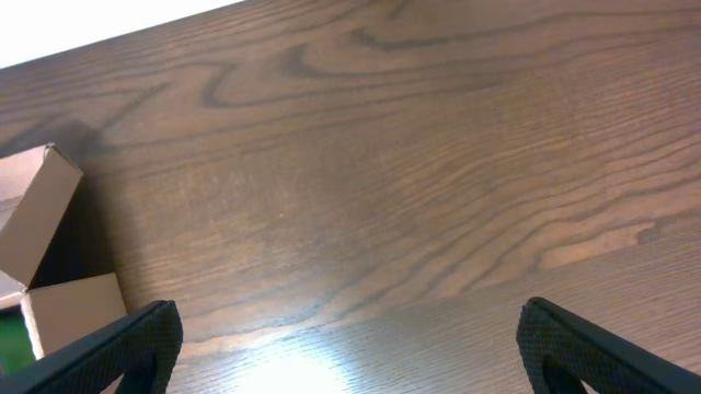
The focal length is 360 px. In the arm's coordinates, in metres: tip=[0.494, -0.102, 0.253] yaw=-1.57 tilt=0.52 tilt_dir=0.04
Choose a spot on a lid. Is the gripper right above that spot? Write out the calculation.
Lid: pixel (39, 175)
Where the gripper would land: (354, 255)
Gap right in the picture ≈ -0.275 m
Gap up in the picture ≈ 0.069 m
Picture right, in the arm's axes = (cos(yaw), sin(yaw)) = (cos(-1.57), sin(-1.57)) = (0.001, -1.000)
Picture up, in the arm's axes = (-sin(yaw), cos(yaw)) = (1.000, 0.001)
Move = gap right * picture right + gap up * picture up = -0.275 * (0.001, -1.000) + 0.069 * (1.000, 0.001) = (0.069, 0.275) m
New position = tip + move = (0.494, -0.102) + (0.069, 0.275) = (0.563, 0.173) m
Distance to move = sqrt(0.069^2 + 0.275^2) = 0.284 m
Lined up (within 0.02 m)? 0.284 >= 0.02, so no
